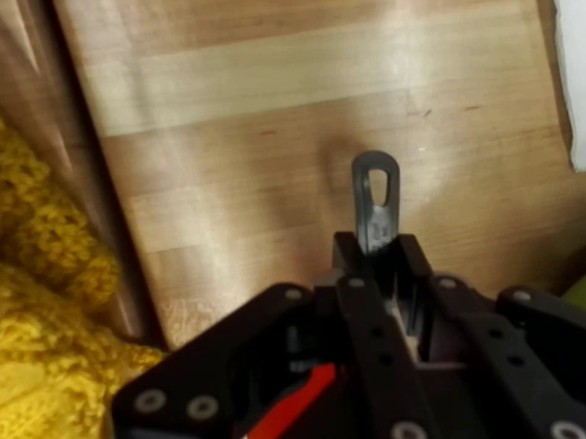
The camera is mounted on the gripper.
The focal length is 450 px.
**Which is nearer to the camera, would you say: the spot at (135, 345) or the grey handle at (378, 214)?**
The grey handle at (378, 214) is nearer.

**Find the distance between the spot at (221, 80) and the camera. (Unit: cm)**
16.9 cm or so.

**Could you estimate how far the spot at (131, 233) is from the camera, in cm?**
Around 18.8 cm.

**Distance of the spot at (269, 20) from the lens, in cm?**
It's roughly 16.3 cm from the lens.

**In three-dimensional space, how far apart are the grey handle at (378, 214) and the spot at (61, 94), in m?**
Roughly 0.124 m.

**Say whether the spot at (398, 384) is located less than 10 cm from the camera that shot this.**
Yep.

